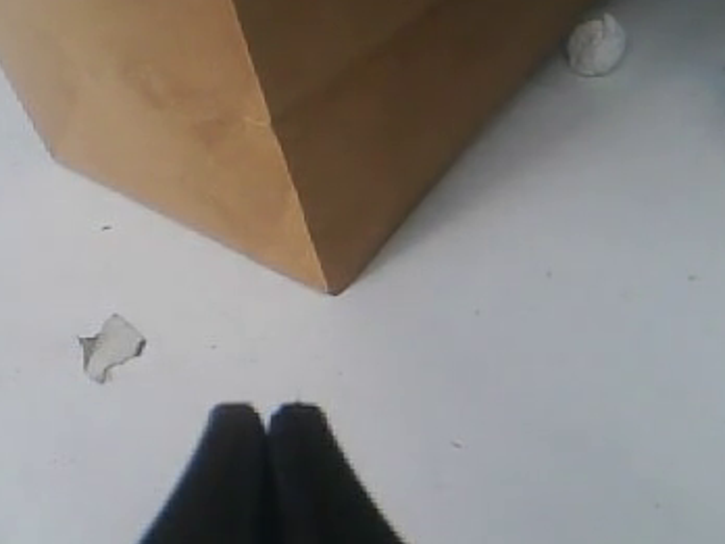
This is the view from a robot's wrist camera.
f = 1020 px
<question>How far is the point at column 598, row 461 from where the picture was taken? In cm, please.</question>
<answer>26.6 cm</answer>
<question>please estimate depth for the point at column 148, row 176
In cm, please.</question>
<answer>33.4 cm</answer>
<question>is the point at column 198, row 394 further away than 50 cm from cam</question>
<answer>No</answer>
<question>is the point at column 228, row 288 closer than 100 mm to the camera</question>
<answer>No</answer>
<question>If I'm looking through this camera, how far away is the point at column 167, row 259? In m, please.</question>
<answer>0.343 m</answer>
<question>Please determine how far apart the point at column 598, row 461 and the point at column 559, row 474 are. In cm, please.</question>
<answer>1.0 cm</answer>
